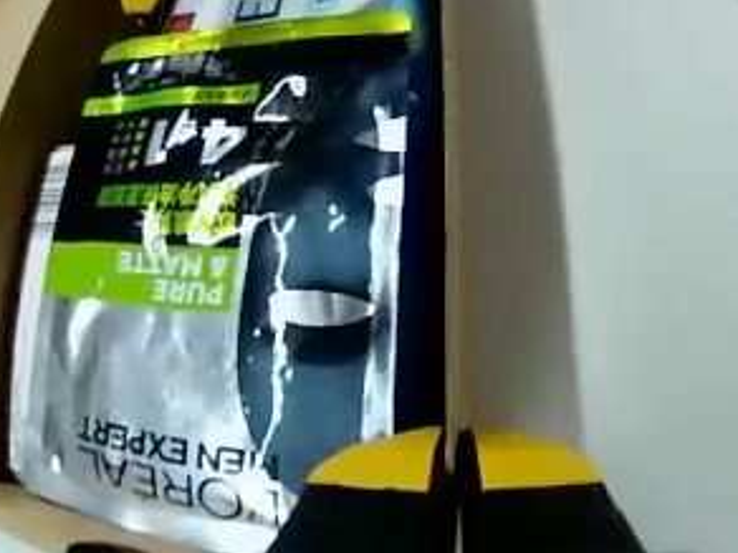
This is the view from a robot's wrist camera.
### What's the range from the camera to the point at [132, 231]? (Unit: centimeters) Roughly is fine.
15 centimeters.

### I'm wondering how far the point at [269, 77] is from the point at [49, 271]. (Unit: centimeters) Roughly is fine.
10 centimeters.

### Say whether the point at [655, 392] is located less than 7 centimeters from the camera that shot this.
No.

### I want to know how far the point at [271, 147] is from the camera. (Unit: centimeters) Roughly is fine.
15 centimeters.

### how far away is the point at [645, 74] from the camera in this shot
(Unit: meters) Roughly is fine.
0.19 meters.

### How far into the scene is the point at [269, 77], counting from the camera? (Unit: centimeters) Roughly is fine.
16 centimeters.

